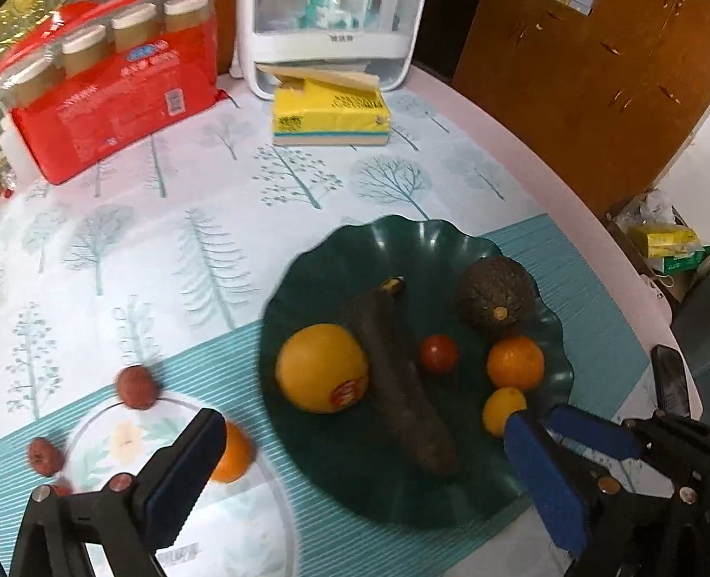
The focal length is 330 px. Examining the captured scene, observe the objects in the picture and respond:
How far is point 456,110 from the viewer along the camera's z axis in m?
0.47

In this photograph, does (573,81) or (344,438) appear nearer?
(344,438)

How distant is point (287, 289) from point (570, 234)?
0.34 meters

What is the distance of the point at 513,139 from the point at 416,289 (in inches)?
14.54

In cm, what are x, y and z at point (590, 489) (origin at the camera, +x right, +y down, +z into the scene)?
(5.9, 4.8, 5.5)

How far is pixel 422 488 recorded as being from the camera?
0.584 feet

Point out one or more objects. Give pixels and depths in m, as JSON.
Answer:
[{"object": "small yellow citrus", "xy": [499, 409], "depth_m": 0.192}, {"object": "white round floral mat", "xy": [234, 573], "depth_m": 0.142}, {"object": "yellow tissue pack", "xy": [331, 113], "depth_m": 0.329}, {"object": "dark green scalloped plate", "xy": [480, 484], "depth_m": 0.179}, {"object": "small tomato", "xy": [439, 353], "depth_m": 0.208}, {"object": "blackened banana", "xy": [401, 378], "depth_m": 0.191}]

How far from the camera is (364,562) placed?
158mm

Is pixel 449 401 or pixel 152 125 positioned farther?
pixel 152 125

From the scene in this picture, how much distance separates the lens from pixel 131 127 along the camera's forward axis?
12.85 inches

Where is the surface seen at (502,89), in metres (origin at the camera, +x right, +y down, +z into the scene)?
(0.829, -1.170, 1.534)

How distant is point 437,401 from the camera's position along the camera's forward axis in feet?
0.71

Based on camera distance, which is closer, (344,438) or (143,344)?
(344,438)

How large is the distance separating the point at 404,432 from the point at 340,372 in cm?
5.4

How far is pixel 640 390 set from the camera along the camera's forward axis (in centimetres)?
24.4

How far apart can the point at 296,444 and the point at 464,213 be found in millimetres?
274

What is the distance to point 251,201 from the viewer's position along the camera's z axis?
0.30 meters

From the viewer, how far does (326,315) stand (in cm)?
23.8
